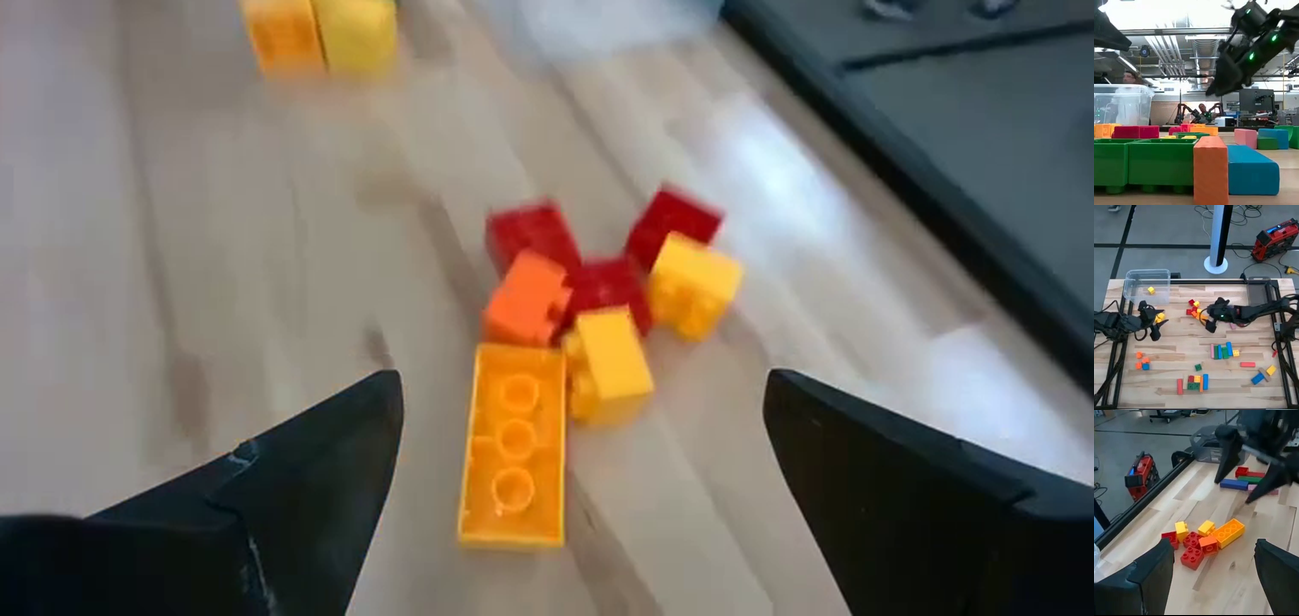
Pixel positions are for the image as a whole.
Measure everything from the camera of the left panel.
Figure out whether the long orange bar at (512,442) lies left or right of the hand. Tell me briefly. Left, as far as I can tell.
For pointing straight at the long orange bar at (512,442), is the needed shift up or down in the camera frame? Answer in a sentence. I'd say down.
